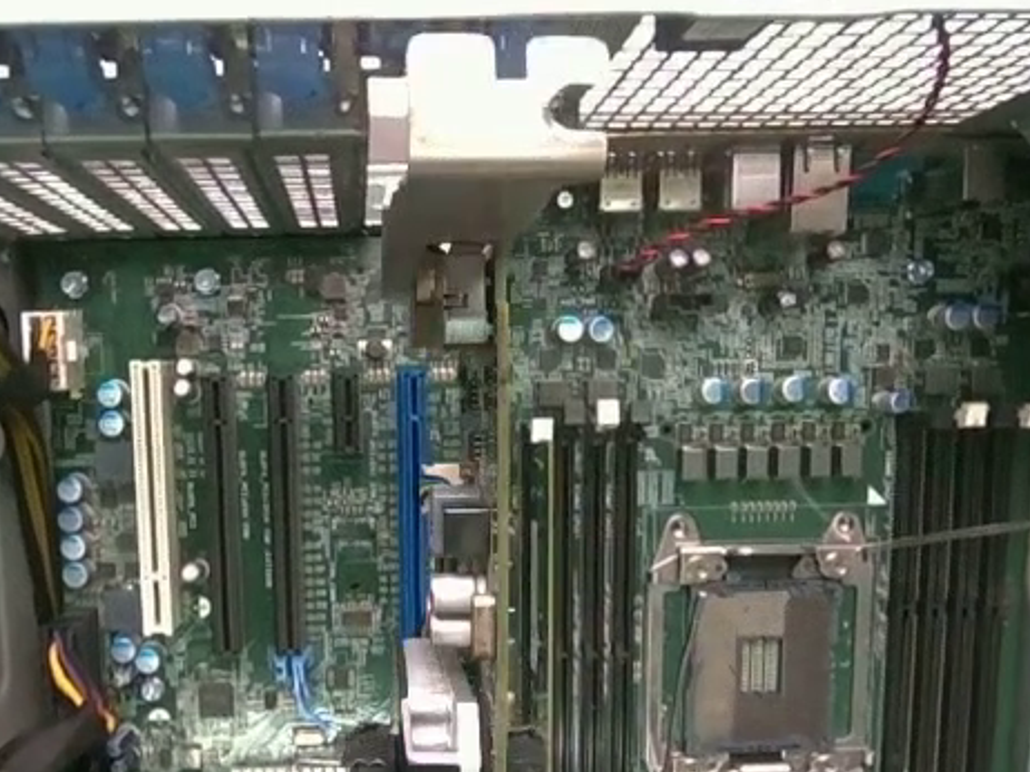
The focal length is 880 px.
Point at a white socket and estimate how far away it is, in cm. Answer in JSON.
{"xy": [148, 494], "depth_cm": 27.1}
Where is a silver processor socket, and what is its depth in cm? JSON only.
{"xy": [765, 661], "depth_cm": 29.5}
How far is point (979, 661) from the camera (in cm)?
29.3
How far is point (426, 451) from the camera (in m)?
0.28
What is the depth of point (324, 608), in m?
0.29
